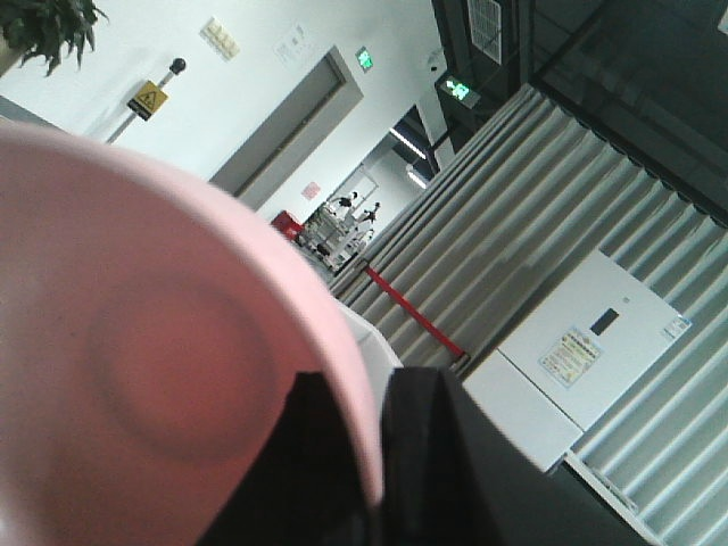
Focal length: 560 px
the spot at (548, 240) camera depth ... 3751 mm.
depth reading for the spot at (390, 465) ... 89 mm.
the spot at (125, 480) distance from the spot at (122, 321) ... 42 mm.
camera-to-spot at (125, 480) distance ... 151 mm.
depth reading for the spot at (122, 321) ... 152 mm.
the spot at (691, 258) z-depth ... 3419 mm.
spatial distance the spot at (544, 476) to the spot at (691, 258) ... 3880 mm.
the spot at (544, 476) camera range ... 78 mm.
